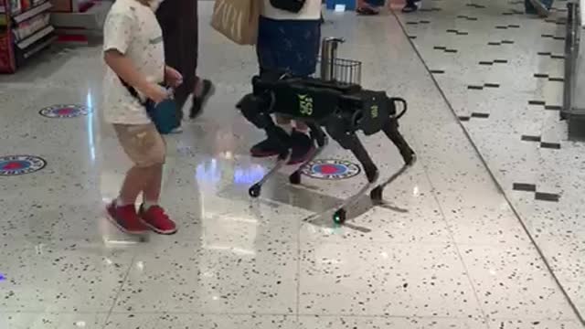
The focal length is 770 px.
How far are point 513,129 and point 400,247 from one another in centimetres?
181

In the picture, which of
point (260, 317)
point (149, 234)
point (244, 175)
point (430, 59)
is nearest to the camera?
point (260, 317)

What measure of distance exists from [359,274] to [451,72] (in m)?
3.34

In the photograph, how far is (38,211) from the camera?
3.17 m

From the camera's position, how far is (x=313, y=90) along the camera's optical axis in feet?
10.0

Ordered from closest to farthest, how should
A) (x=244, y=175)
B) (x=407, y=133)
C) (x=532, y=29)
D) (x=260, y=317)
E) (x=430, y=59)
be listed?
(x=260, y=317) → (x=244, y=175) → (x=407, y=133) → (x=430, y=59) → (x=532, y=29)

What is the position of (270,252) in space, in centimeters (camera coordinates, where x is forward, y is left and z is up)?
(285, 8, -33)

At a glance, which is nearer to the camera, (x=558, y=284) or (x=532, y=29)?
(x=558, y=284)

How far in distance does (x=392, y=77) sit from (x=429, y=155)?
1.67 metres

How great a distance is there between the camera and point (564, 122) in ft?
14.8

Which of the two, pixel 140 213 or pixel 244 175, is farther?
pixel 244 175

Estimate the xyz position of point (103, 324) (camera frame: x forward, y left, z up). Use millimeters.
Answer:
(2369, 584, -496)

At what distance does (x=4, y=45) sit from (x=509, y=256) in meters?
3.84

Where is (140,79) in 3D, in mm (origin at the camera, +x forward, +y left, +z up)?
(2613, 519, 289)

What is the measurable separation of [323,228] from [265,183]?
1.74 ft

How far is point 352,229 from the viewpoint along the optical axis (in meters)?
3.06

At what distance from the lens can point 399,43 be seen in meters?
6.67

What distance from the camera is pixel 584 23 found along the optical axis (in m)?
4.45

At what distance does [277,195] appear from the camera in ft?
11.1

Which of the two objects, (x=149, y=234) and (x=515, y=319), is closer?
(x=515, y=319)

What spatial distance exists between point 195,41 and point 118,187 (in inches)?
46.3

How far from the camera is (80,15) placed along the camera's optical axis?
657 cm

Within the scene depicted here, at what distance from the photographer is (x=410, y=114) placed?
4.61m
